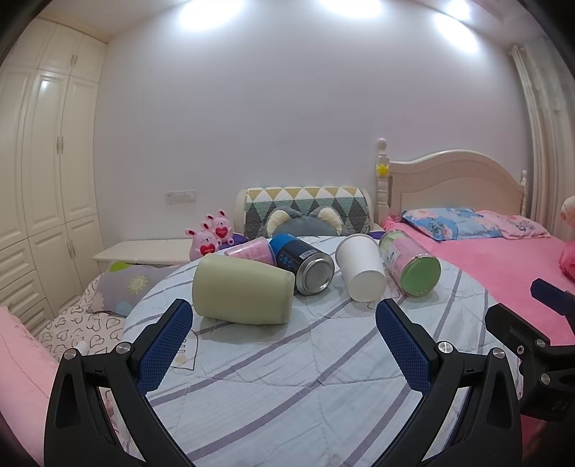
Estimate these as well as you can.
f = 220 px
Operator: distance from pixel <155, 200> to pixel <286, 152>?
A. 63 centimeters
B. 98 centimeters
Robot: B
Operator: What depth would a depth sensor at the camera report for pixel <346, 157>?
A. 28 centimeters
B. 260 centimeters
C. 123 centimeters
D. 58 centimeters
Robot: C
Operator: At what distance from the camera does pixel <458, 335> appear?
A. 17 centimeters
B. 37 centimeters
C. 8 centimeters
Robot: A
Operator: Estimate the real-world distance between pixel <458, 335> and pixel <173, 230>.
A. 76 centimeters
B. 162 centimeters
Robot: B
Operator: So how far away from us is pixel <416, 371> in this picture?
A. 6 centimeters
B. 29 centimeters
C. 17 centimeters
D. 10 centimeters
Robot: A
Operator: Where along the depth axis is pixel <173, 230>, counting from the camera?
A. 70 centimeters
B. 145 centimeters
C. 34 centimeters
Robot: B
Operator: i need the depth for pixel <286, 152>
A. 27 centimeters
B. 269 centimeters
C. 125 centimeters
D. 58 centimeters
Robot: C
